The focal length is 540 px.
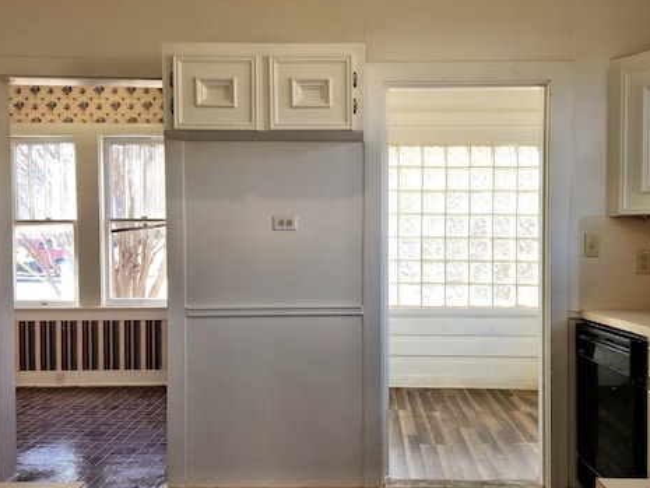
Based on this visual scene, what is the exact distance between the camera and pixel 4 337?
2.88 meters

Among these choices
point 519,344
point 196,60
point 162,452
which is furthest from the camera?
point 519,344

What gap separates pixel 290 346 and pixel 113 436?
1.65m

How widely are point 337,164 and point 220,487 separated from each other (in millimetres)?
1729

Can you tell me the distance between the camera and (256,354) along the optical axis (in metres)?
2.72

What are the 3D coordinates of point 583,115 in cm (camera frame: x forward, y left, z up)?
(268, -129, 64)

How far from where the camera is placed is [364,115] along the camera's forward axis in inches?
101

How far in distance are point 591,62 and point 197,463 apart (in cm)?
282

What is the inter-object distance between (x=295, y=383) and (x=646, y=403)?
1571mm

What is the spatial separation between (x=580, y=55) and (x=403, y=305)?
266 centimetres

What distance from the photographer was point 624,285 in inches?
105

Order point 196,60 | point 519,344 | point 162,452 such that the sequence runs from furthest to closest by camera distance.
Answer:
point 519,344 → point 162,452 → point 196,60

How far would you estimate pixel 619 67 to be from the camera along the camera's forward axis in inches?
103

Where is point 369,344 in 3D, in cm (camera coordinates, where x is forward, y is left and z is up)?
(270, -23, -51)

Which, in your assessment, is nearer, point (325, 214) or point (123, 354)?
point (325, 214)

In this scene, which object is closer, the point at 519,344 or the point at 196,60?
the point at 196,60

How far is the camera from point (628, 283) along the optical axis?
266 cm

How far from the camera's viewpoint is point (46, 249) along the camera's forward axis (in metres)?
5.03

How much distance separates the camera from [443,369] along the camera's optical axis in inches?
186

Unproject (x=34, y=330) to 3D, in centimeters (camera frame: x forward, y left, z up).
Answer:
(489, 261, -78)

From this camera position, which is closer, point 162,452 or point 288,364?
point 288,364

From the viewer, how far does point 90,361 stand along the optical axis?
4885 millimetres

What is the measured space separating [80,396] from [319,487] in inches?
109
